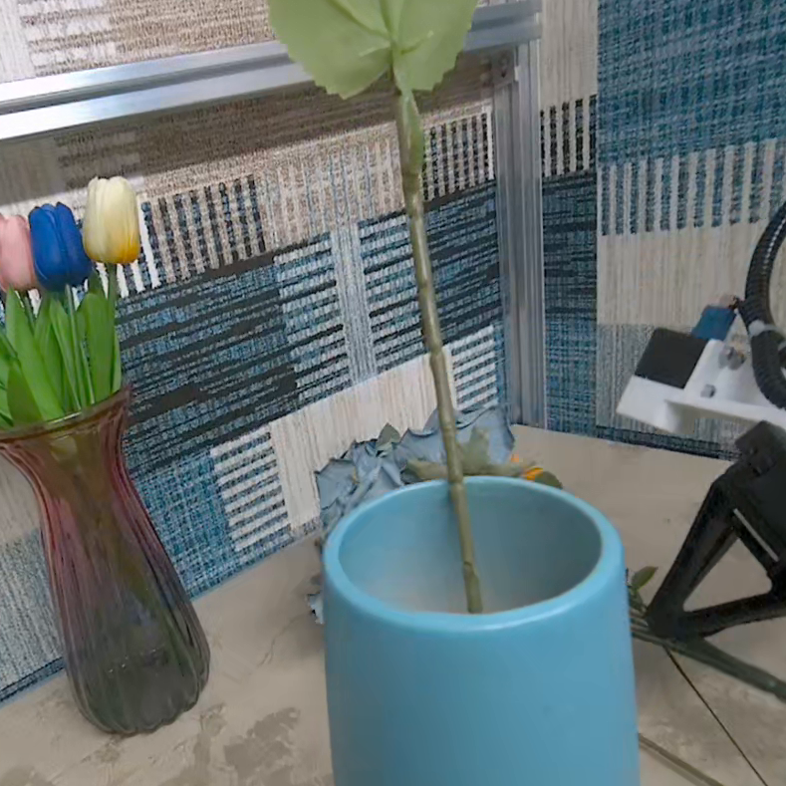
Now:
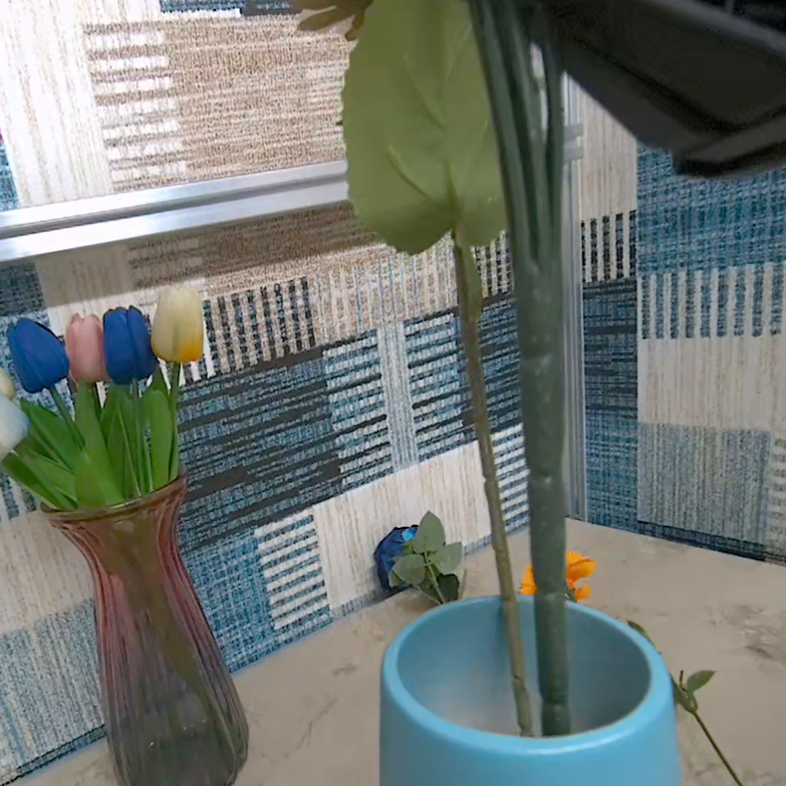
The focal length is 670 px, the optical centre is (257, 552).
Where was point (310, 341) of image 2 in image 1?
[260, 246]
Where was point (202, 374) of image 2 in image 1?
[146, 284]
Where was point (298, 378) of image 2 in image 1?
[248, 286]
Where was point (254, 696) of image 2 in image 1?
[215, 618]
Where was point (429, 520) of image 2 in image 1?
[388, 433]
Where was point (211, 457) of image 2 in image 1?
[161, 374]
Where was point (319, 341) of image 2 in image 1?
[269, 245]
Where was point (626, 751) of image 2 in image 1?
[575, 622]
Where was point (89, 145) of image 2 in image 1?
[3, 23]
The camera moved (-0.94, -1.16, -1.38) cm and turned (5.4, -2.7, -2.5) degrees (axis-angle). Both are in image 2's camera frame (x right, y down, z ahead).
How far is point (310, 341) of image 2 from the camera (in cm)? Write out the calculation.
Match in image 1: (260, 246)
Lens distortion: small, but non-square pixels can throw off triangulation
Depth ≈ 65.0 cm
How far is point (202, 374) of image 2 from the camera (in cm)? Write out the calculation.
Match in image 1: (146, 284)
Lens distortion: small, but non-square pixels can throw off triangulation
Depth ≈ 60.0 cm
